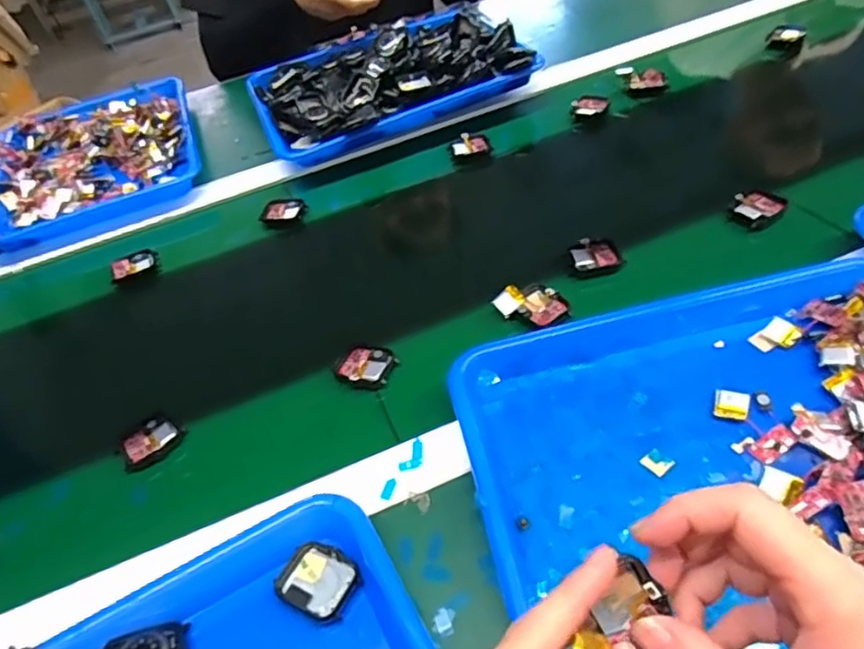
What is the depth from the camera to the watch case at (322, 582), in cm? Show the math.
Edges: (339, 549), (299, 611)
True span across the line of sight ≈ 4.4 cm
Span in the image = sqrt((339 - 299)^2 + (611 - 549)^2) = 74 px
Focal length ≈ 630 px
Distance = focal length * true span / span in the image = 630 * 4.4 / 74 = 37.5 cm
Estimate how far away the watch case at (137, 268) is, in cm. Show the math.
Edges: (111, 273), (157, 258)
True span across the line of sight ≈ 5.0 cm
Span in the image = sqrt((157 - 111)^2 + (273 - 258)^2) = 48 px
Distance = focal length * true span / span in the image = 630 * 5.0 / 48 = 65.6 cm
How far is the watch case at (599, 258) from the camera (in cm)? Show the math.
Edges: (569, 257), (622, 257)
True span across the line of sight ≈ 4.7 cm
Span in the image = 622 - 569 = 53 px
Distance = focal length * true span / span in the image = 630 * 4.7 / 53 = 55.9 cm
